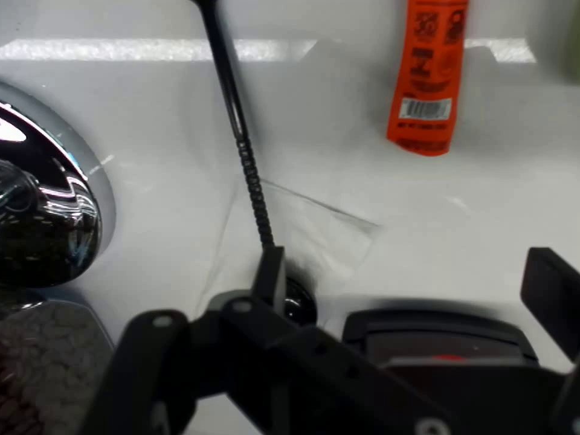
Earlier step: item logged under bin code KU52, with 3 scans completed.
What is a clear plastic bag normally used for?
It is normally used for holding or storing small items.
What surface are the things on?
A shiny white surface
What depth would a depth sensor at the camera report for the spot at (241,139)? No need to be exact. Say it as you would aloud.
Twenty-two centimetres
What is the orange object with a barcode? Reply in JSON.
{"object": "tube"}
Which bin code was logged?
The logged bin code was KU52.
